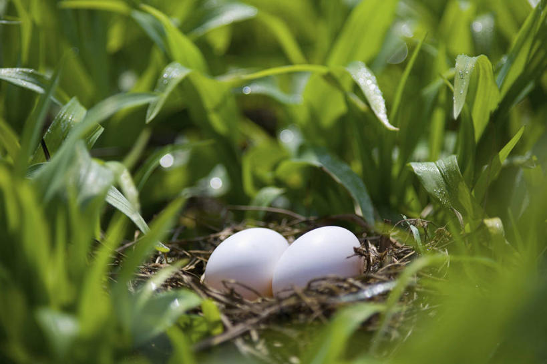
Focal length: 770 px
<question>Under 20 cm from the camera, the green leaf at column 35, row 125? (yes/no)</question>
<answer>no</answer>
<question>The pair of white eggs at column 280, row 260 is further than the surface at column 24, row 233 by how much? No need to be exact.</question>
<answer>~8 cm</answer>
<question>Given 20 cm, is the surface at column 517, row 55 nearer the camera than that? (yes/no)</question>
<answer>no</answer>
